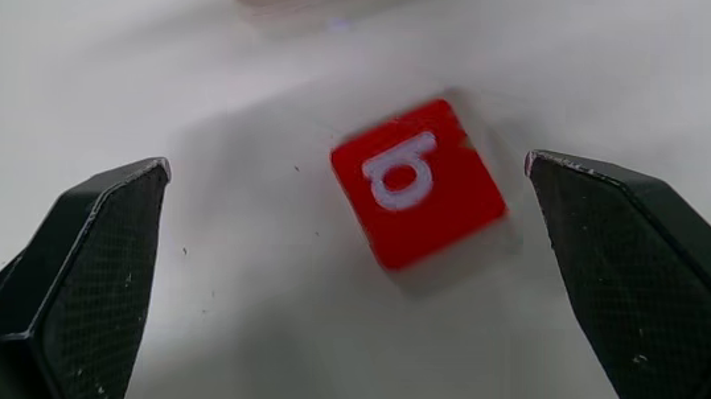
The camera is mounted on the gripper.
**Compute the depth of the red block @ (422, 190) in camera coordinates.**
11.9 centimeters

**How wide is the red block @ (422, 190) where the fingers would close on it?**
3.1 centimeters

